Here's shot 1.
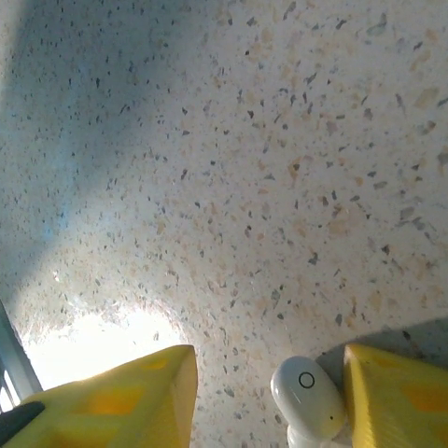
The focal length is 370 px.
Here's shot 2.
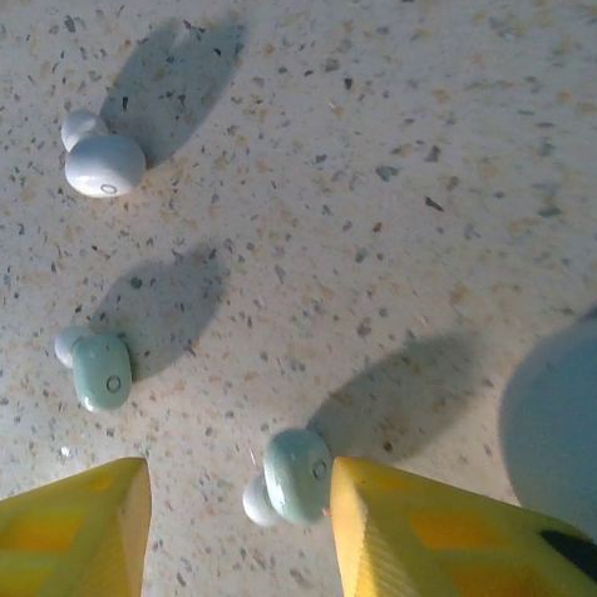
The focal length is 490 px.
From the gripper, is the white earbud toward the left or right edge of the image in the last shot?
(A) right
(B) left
B
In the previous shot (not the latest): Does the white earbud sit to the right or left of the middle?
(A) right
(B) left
A
